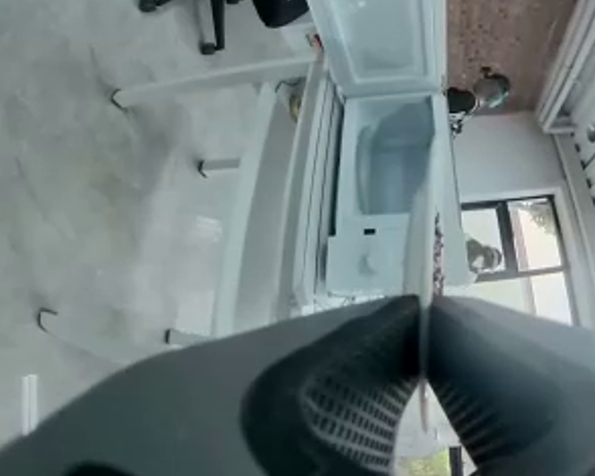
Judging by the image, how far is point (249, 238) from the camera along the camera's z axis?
0.684m

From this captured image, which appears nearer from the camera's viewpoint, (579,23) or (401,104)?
(401,104)

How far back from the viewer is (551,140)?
2.411 metres

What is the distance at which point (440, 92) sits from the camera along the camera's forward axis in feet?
1.690

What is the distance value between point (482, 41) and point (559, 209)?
195.3 centimetres

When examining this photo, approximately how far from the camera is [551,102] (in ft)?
6.693

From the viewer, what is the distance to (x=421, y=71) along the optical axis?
1.579ft

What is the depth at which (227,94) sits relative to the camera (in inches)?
55.02

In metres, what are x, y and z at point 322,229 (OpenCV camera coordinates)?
(0.042, -0.013, 0.536)

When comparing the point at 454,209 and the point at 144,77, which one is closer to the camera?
the point at 454,209

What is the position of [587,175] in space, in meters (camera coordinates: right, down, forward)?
(2.843, -0.464, 2.091)

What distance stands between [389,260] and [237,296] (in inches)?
12.52

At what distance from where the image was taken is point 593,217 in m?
2.036

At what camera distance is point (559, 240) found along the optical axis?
2406mm

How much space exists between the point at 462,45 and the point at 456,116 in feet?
3.457

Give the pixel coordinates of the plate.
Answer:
(426, 242)

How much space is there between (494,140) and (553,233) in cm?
123.5

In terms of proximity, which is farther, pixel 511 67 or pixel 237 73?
pixel 511 67
